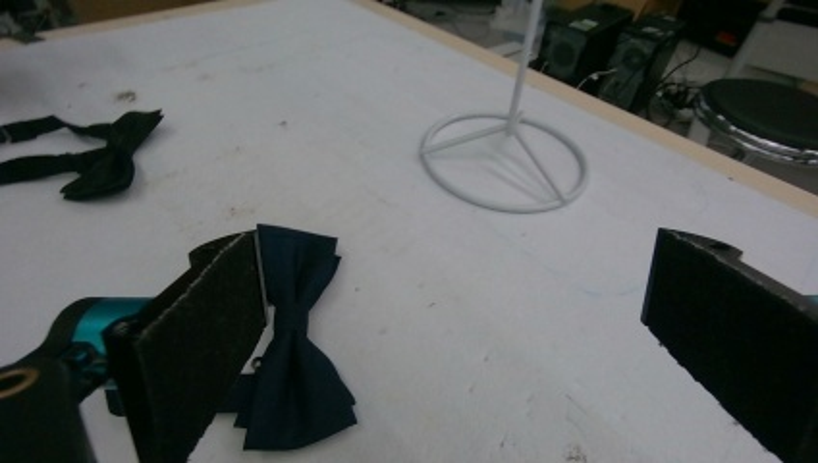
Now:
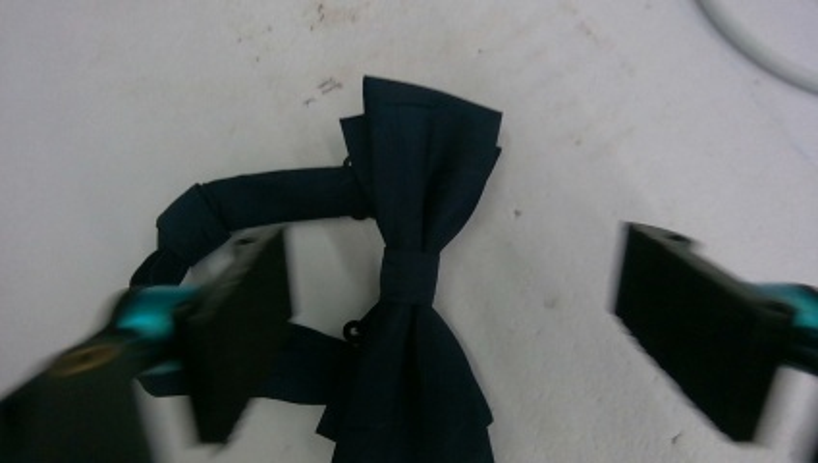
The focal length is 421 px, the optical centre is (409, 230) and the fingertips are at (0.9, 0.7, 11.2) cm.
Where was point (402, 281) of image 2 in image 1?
[286, 318]
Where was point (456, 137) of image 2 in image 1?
[312, 250]
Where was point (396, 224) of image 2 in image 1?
[279, 291]
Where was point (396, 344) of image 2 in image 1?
[283, 355]
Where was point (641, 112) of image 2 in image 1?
[418, 231]
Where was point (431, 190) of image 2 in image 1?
[300, 276]
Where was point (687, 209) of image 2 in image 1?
[452, 270]
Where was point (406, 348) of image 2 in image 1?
[290, 358]
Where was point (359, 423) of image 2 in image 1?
[261, 412]
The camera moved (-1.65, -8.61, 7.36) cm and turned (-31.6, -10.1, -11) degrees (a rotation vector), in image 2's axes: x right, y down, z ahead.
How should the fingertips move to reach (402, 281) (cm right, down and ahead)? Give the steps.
In image 1: (286, 318)
Lens distortion: small
Corrected for the turn = (286, 318) rotated by (31.6, 10.1, 11) degrees = (369, 61)
Disparity in y = 61 − 281 = -220 px
Pixels from centre = 61 − 230 = -169 px
Depth = (focal length × move down − pixels from centre × move ahead) / disparity = (421 × (-8.61) − (-169) × 7.36) / (-220) = (-3624.81 − (-1243.84)) / (-220) = -2380.97 / (-220) = 10.8 cm
Right of the camera = (x − centre x) × depth / focal length = (402 − 409) × 10.8 / 421 = -0.2 cm
Down from the camera = (y − centre y) × depth / focal length = (281 − 230) × 10.8 / 421 = 1.3 cm
Offset = (right, down, depth) − fingertips = (-0.2, 1.3, 10.8) − (0.9, 0.7, 11.2) = (-1.1, 0.6, -0.4) cm
Between the fingers? yes
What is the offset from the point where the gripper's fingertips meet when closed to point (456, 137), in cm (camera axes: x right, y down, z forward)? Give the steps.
In image 1: (312, 250)
Lens distortion: small
Corrected for the turn = (312, 250) rotated by (31.6, 10.1, 11) degrees = (403, -13)
Disparity in y = -13 − 137 = -150 px
Pixels from centre = -13 − 230 = -243 px
Depth = (focal length × move down − pixels from centre × move ahead) / disparity = (421 × (-8.61) − (-243) × 7.36) / (-150) = (-3624.81 − (-1788.48)) / (-150) = -1836.33 / (-150) = 12.2 cm
Right of the camera = (x − centre x) × depth / focal length = (456 − 409) × 12.2 / 421 = 1.4 cm
Down from the camera = (y − centre y) × depth / focal length = (137 − 230) × 12.2 / 421 = -2.7 cm
Offset = (right, down, depth) − fingertips = (1.4, -2.7, 12.2) − (0.9, 0.7, 11.2) = (0.5, -3.4, 1.0) cm
Between the fingers? no
